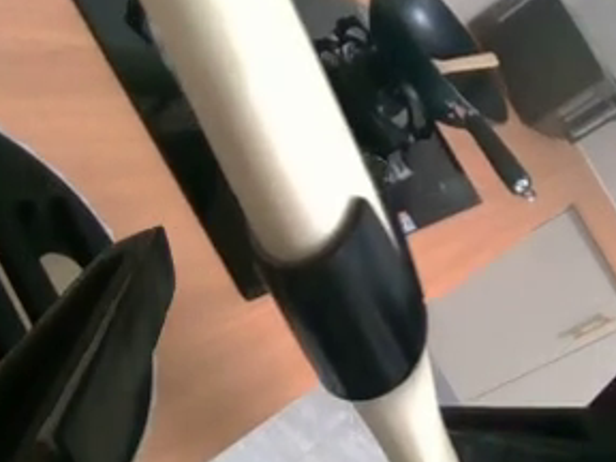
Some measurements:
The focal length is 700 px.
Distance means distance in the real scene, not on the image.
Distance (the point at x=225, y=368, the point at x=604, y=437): 388 mm.
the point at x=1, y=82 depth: 528 mm.
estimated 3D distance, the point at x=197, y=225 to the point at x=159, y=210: 38 mm.
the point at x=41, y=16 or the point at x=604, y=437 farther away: The point at x=41, y=16.
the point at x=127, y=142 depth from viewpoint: 604 mm.
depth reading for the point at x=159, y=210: 592 mm.
